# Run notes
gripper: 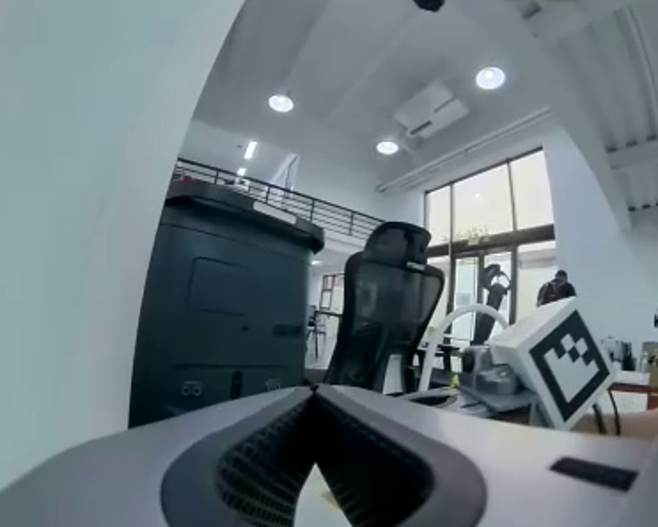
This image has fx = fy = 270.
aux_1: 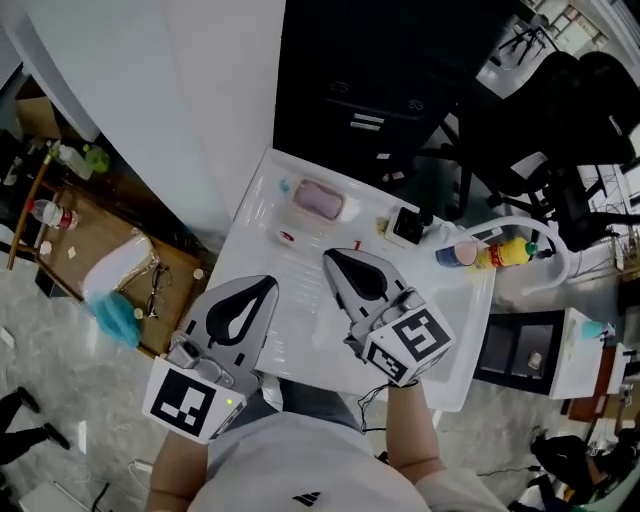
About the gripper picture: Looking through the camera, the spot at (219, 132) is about 535.7 centimeters away.
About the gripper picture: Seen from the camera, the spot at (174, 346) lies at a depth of 52.7 centimeters.
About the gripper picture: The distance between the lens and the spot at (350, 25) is 335.1 centimeters.
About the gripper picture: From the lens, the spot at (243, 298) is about 64.6 centimeters away.
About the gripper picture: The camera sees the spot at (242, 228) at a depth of 64.2 centimeters.
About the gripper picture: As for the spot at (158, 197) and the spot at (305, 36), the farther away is the spot at (305, 36).
